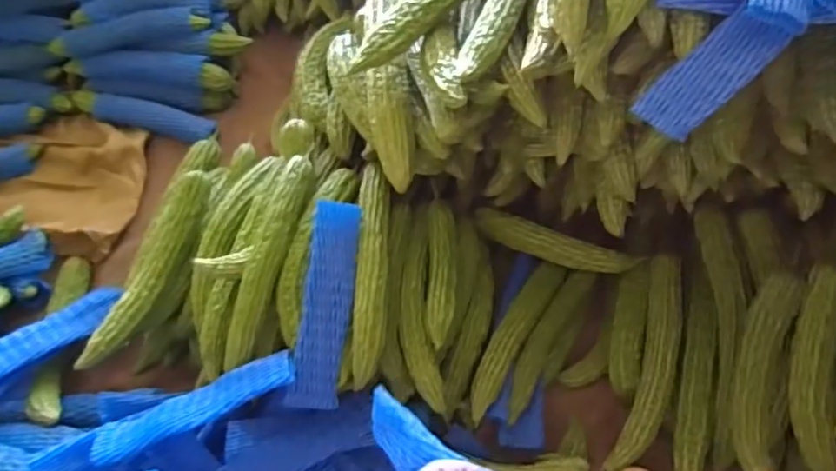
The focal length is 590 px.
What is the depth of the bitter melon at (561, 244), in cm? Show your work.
Edges: (475, 217), (633, 267)
Actual size ≈ 22.8 cm
Size in the image = √((633 - 475)² + (267 - 217)²) = 166 px
Depth = focal length · actual size / size in the image = 590 · 22.8 / 166 = 81.0 cm
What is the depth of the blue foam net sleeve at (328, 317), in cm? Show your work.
Edges: (342, 202), (310, 409)
Actual size ≈ 24.6 cm
Size in the image = √((342 - 310)² + (409 - 202)²) = 209 px
Depth = focal length · actual size / size in the image = 590 · 24.6 / 209 = 69.4 cm
